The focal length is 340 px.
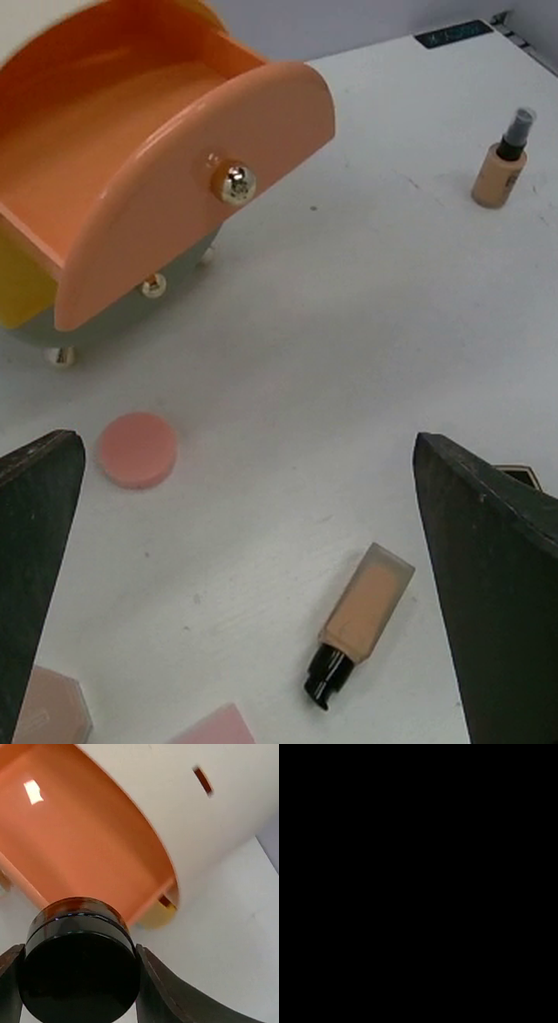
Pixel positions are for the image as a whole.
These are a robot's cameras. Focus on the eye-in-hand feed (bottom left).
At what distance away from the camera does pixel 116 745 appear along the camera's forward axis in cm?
24.3

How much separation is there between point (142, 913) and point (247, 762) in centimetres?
14.0

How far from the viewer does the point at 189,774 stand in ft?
0.838

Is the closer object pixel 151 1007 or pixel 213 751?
pixel 151 1007

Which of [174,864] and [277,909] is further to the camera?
[277,909]

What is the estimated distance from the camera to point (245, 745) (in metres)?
0.278

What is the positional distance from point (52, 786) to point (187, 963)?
0.928ft

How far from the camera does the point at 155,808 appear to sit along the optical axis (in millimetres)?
240

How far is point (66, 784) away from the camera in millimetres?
312

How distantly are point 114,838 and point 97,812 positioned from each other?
1.15 inches

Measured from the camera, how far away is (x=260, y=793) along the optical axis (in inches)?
11.75

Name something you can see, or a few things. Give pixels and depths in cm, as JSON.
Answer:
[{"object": "open orange drawer", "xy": [52, 833], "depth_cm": 29.5}]

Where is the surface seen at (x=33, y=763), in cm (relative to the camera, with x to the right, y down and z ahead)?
(-9.7, -11.0, 31.4)

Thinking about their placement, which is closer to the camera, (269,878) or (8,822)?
(8,822)

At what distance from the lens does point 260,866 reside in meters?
0.526

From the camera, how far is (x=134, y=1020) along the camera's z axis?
1.382ft

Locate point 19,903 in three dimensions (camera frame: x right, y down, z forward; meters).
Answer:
(-0.162, 0.027, 0.446)

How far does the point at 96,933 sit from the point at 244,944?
0.400 metres
